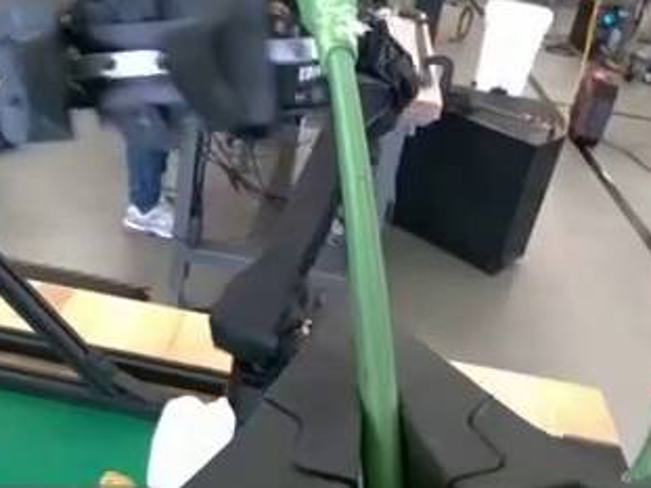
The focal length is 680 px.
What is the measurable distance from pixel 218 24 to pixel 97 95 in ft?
0.20

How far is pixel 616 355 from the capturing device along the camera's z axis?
2.40 meters

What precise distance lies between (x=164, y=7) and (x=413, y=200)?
259.6cm

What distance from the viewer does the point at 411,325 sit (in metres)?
2.37

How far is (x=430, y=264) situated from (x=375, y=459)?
2.69 meters

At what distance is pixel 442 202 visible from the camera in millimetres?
2761

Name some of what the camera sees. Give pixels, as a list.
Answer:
- green flower stem (354, 223)

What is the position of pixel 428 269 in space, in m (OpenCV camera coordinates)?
(0.397, 0.098, 2.708)

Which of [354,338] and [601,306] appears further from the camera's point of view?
[601,306]

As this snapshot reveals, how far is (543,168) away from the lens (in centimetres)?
258.4

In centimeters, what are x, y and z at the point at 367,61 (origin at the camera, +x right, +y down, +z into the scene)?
(3.3, -14.9, 55.8)

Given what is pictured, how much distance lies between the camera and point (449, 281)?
2.65 meters

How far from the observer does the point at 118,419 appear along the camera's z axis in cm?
66.6

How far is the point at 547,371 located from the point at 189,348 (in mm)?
1765

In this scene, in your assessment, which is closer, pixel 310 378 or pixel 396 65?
pixel 310 378

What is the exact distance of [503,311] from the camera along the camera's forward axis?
2541 mm

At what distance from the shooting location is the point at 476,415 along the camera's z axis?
0.235 feet

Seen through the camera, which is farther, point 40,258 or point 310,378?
point 40,258
